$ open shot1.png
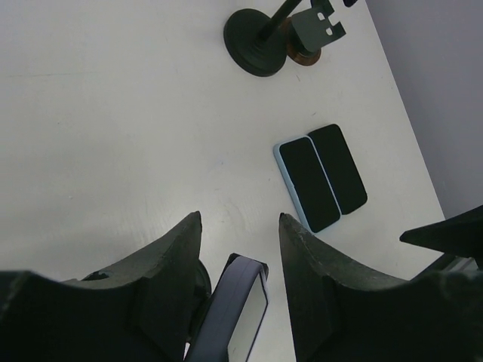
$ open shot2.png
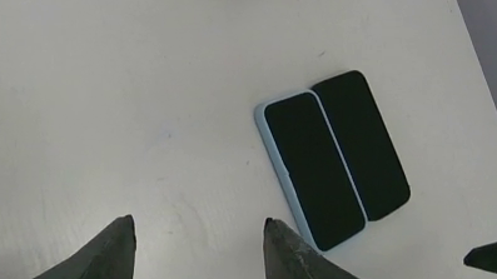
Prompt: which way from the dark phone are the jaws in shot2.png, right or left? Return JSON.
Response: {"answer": "left"}

